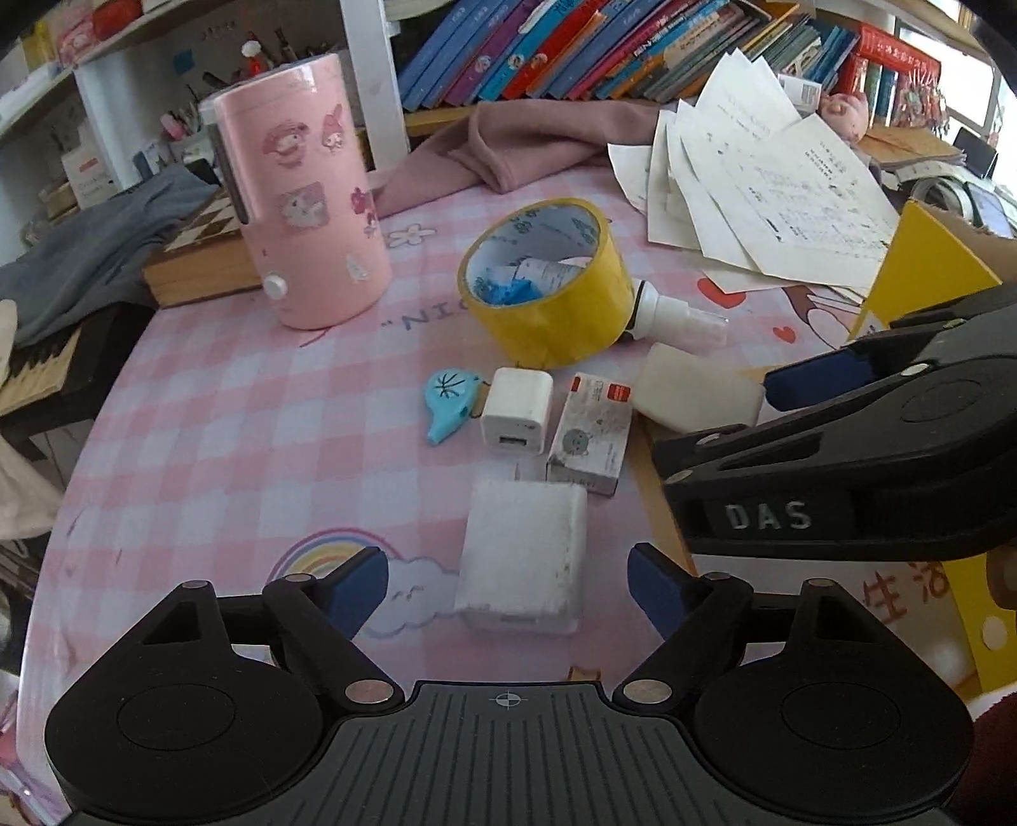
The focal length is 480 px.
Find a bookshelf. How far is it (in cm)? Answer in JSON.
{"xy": [572, 44], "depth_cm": 41.8}
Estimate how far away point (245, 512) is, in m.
0.205
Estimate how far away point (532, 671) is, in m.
0.158
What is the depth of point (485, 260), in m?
0.250
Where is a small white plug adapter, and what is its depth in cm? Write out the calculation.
Pixel: (516, 410)
Endpoints: (509, 450), (522, 369)
Size in pixels = √((522 − 509)² + (450 − 369)²) = 82 px
Physical size ≈ 3.7 cm
Distance from the camera = focal length × physical size / size in pixels = 480 × 3.7 / 82 = 21.7 cm
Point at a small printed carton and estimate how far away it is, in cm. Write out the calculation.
Pixel: (592, 431)
Endpoints: (558, 424), (627, 444)
Size in pixels = √((627 − 558)² + (444 − 424)²) = 72 px
Physical size ≈ 3.1 cm
Distance from the camera = focal length × physical size / size in pixels = 480 × 3.1 / 72 = 20.7 cm
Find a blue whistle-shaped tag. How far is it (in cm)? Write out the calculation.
Pixel: (448, 397)
Endpoints: (424, 399), (469, 414)
Size in pixels = √((469 − 424)² + (414 − 399)²) = 47 px
Physical size ≈ 2.3 cm
Distance from the camera = focal length × physical size / size in pixels = 480 × 2.3 / 47 = 23.5 cm
